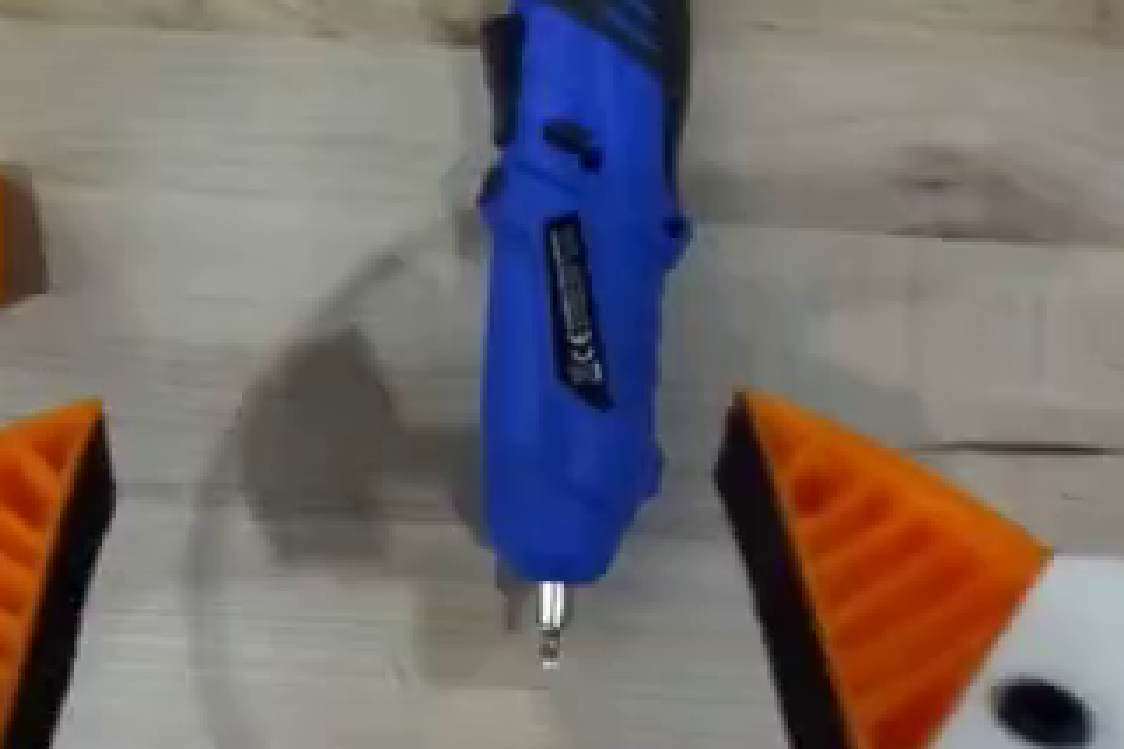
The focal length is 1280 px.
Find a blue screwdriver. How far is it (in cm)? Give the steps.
Pixel: (576, 218)
Edge pixels: (481, 206), (681, 206)
Apparent size = 681 - 481 = 200 px
Actual size ~ 5.2 cm
Distance from the camera = focal length * actual size / apparent size = 1280 * 5.2 / 200 = 33.3 cm
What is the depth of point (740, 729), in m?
0.371
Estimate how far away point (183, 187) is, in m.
0.368
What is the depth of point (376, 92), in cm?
36.6
